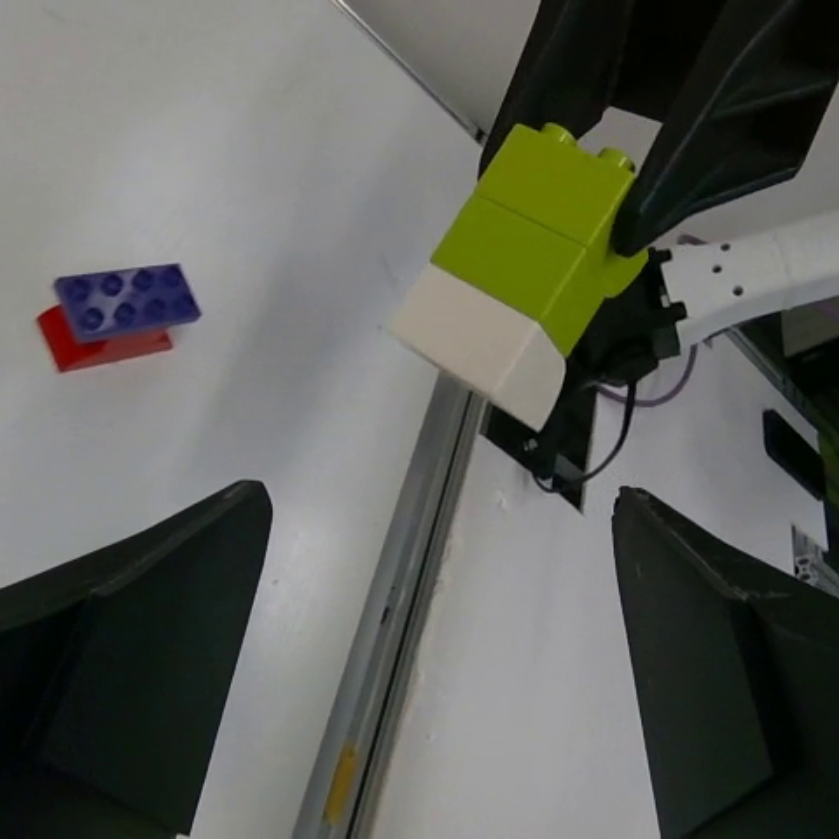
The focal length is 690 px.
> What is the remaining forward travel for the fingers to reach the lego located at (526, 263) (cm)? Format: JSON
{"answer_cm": 4.3}
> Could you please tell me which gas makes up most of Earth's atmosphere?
Nitrogen makes up most of Earth's atmosphere.
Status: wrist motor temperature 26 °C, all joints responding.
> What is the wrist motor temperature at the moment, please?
The wrist motor temperature is 26 °C.
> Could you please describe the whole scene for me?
Two dark gripper fingers reach in from the lower corners, while another dark gripper at the top holds a stack of green and white toy bricks. On the pale surface to the left, a purple brick rests on a red piece. A metal rail runs diagonally through the view, with a white robot arm part and some cables on the right.
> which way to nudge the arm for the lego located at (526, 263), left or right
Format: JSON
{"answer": "right"}
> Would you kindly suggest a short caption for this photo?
Toy bricks and robot grippers at work
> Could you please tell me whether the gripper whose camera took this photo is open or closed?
The gripper is open, with its two dark fingers spread well apart.
